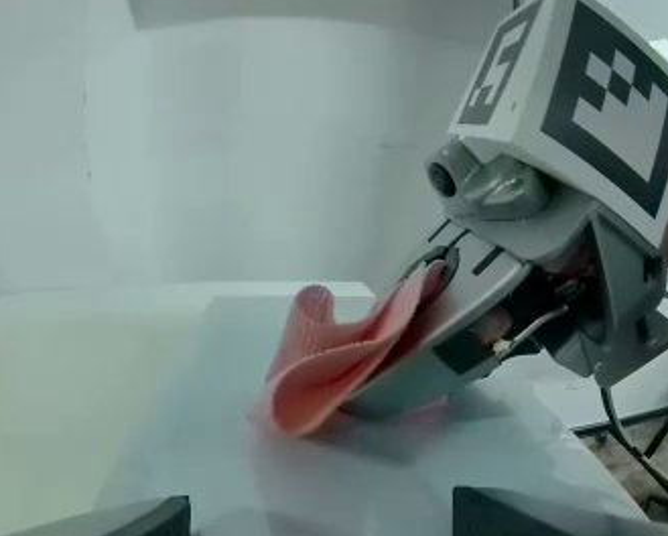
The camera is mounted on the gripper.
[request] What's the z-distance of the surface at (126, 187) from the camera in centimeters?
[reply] 51.3
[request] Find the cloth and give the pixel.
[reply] (342, 368)
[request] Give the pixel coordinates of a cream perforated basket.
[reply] not found
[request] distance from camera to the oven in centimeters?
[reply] no oven in view
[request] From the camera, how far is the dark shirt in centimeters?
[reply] can't see any dark shirt
